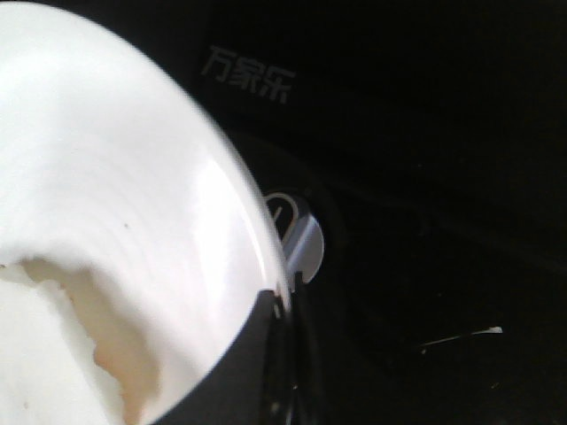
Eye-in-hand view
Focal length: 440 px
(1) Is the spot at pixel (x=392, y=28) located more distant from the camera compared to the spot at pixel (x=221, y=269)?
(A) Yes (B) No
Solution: A
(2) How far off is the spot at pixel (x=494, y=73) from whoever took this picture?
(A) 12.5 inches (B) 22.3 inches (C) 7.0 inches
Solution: C
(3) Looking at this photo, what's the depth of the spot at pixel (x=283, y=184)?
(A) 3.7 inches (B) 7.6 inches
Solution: B
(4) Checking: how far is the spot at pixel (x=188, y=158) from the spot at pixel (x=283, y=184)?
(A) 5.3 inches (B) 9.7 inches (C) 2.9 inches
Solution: C
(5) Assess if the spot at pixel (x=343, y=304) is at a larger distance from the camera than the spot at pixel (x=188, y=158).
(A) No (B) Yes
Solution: B
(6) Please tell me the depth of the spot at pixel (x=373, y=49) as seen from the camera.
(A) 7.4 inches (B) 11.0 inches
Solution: A
